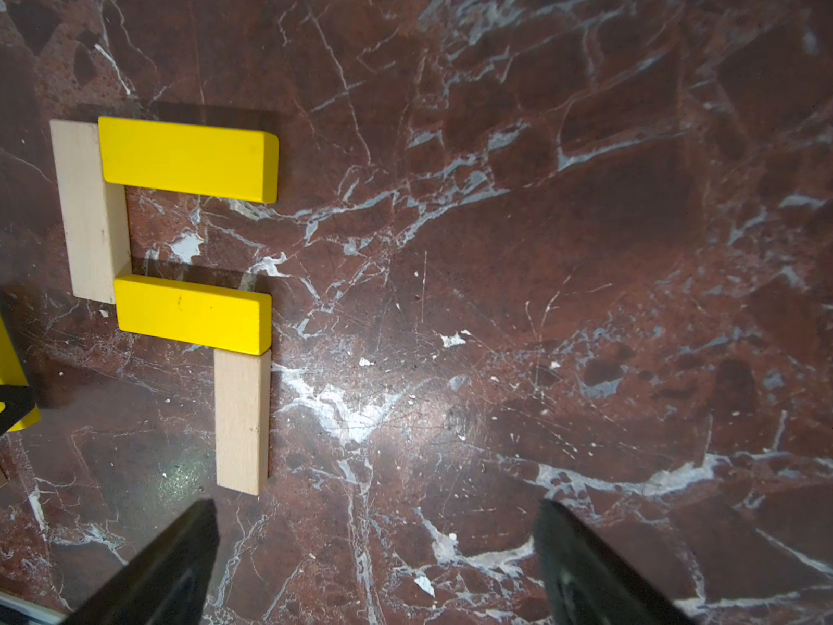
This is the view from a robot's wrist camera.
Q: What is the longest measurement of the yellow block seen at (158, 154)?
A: approx. 3.7in
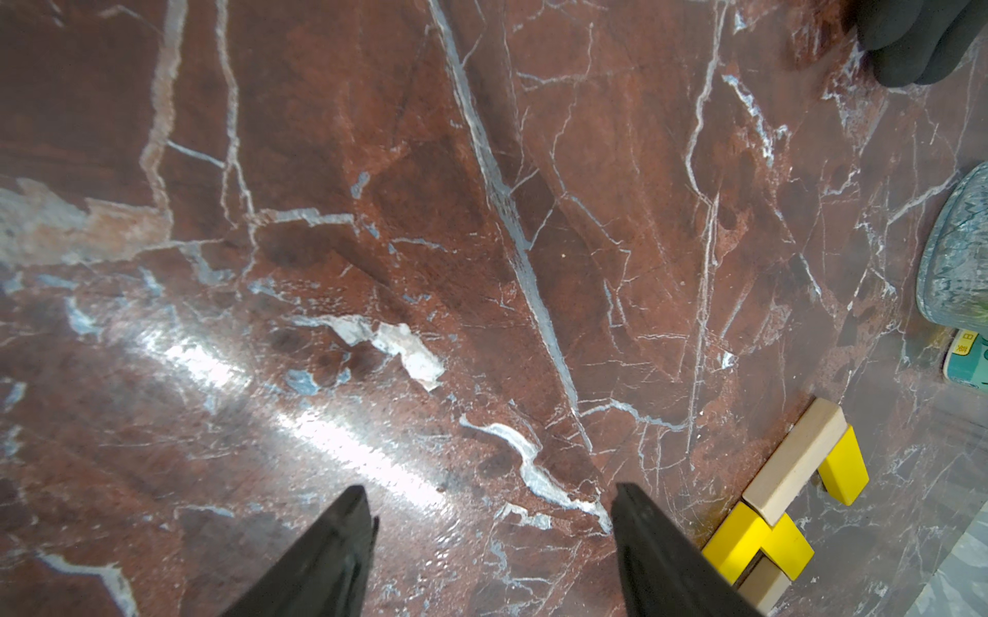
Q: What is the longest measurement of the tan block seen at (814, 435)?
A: approx. 3.6in
